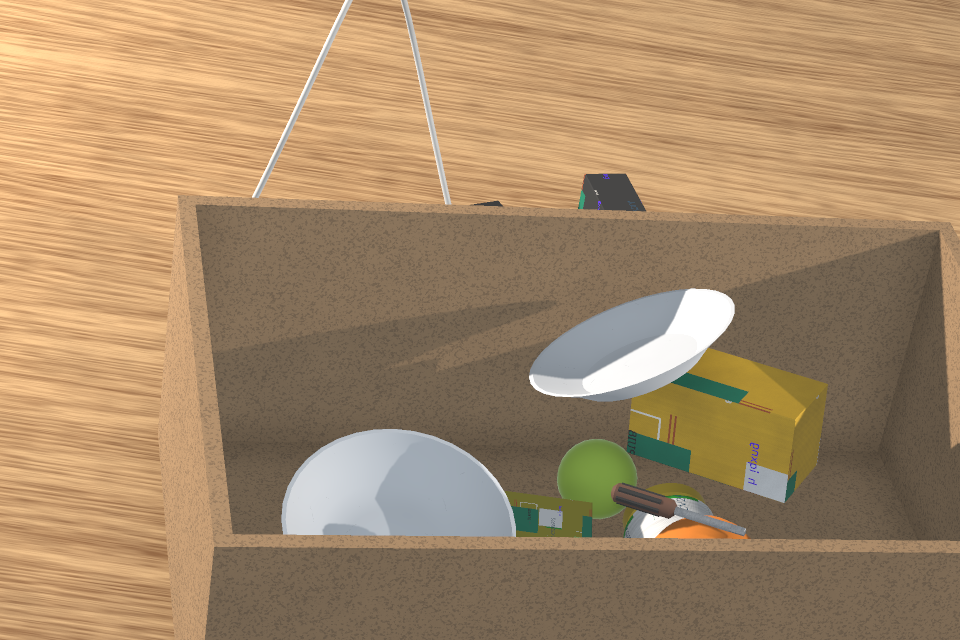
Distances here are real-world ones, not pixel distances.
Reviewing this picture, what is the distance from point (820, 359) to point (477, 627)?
1.716ft

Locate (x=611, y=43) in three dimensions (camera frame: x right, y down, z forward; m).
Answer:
(0.135, -0.284, 2.666)

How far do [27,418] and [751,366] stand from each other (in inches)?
22.13

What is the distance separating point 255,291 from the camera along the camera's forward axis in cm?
194.9

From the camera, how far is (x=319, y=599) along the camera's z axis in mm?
1620

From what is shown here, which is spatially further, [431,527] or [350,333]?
[350,333]

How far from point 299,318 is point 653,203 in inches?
21.53

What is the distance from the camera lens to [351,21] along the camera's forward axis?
103.48 inches

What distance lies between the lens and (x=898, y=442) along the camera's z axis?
82.20 inches

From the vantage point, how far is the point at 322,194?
2349mm

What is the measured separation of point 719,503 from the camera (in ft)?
6.71

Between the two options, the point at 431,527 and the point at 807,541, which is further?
the point at 431,527

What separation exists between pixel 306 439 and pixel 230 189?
37.5 centimetres

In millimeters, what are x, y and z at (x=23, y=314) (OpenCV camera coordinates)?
(-375, -5, 2134)

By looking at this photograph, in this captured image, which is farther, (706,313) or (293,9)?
(293,9)

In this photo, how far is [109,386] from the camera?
2069 mm

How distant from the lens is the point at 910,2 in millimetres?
2840
